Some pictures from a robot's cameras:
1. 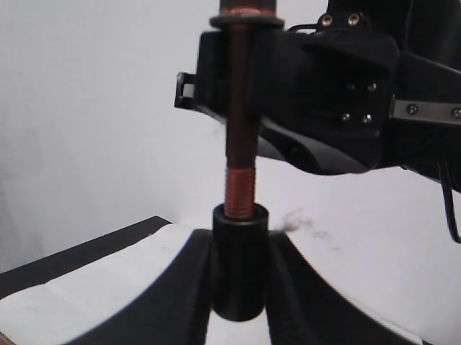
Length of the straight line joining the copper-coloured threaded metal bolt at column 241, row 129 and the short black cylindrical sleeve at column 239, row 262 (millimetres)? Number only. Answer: 39
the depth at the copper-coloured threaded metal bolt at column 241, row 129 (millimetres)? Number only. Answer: 103
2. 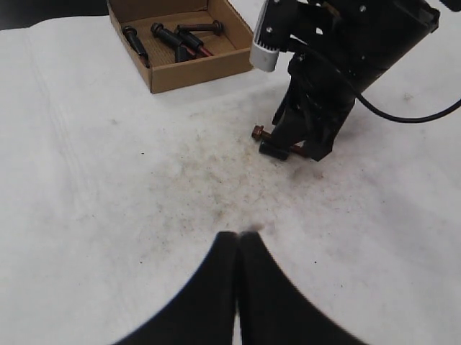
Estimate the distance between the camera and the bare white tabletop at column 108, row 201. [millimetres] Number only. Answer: 348
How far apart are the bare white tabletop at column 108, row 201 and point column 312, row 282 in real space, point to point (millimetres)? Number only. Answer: 211
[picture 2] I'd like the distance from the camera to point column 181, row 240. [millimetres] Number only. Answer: 338
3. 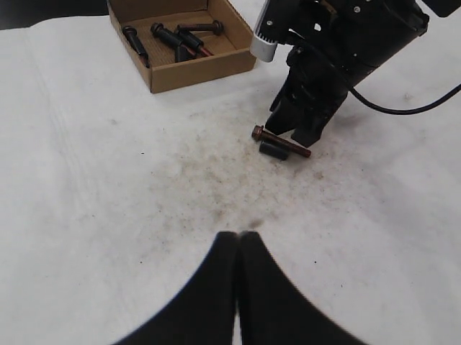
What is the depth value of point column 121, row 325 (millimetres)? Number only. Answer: 288
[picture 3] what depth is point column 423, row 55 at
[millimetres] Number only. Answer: 602
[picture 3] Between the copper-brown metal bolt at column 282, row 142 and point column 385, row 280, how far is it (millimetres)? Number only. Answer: 178
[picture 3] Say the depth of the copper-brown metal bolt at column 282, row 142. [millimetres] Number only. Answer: 413
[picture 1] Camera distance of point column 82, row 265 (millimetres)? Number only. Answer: 672
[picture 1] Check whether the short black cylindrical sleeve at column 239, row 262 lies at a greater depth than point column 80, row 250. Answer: No
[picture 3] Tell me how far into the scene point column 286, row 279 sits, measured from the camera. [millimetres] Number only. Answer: 86
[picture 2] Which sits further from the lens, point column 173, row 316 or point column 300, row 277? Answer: point column 300, row 277
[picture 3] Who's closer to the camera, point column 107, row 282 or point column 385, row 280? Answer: point column 107, row 282
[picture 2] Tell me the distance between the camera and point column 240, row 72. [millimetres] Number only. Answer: 492
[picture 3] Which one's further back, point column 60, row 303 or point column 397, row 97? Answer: point column 397, row 97
